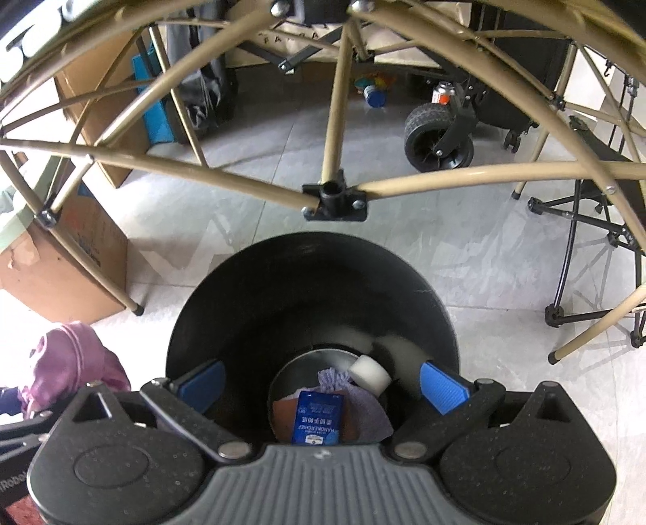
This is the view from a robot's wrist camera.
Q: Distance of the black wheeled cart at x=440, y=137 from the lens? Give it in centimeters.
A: It's 58.2 centimeters away.
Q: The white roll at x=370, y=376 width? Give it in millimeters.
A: About 41 millimeters across.
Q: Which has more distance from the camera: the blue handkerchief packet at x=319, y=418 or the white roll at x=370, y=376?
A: The white roll, by depth.
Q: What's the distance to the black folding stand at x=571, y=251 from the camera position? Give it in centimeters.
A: Depth: 43.9 centimeters.
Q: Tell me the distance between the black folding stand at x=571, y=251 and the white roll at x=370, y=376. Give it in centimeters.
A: Best guess: 46.7 centimeters.
